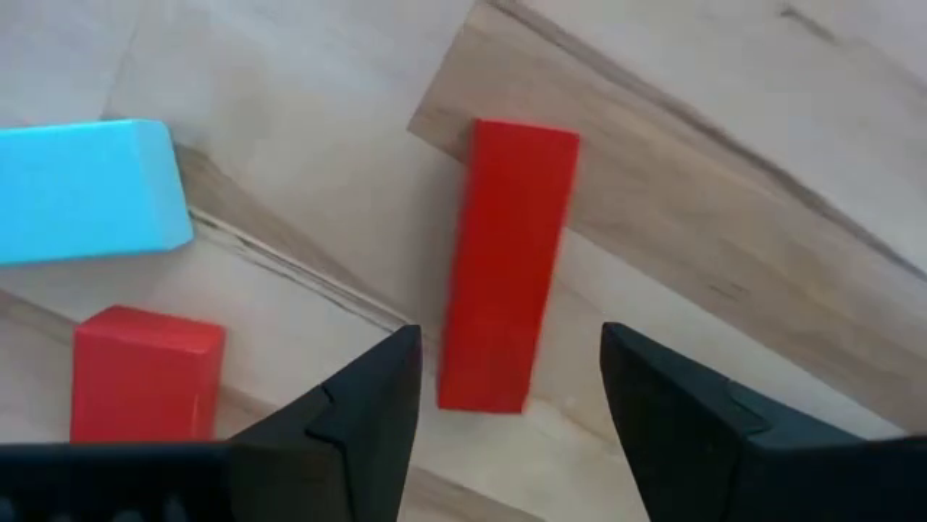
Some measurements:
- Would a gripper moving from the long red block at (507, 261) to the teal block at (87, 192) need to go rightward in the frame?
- no
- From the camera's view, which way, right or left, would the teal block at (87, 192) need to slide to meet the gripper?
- right
